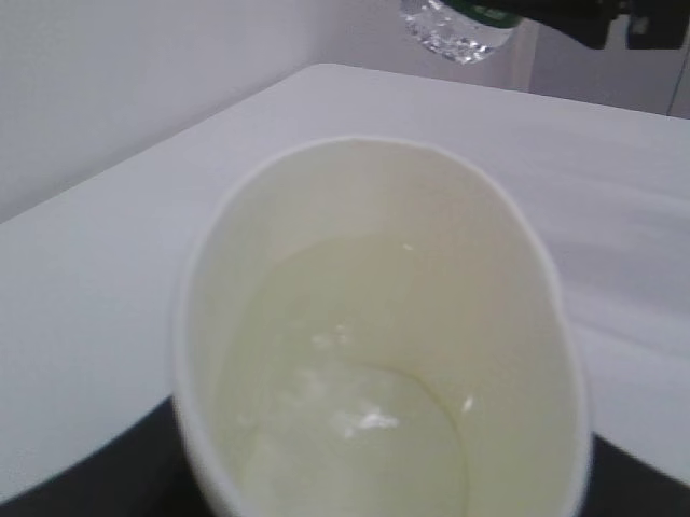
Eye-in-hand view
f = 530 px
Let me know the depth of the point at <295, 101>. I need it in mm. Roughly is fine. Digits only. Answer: 569
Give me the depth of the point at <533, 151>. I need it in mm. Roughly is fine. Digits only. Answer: 461
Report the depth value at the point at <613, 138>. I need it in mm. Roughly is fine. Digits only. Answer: 476
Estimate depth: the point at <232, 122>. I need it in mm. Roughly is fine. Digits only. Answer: 527
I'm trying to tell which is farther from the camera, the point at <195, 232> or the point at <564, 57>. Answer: point at <564, 57>
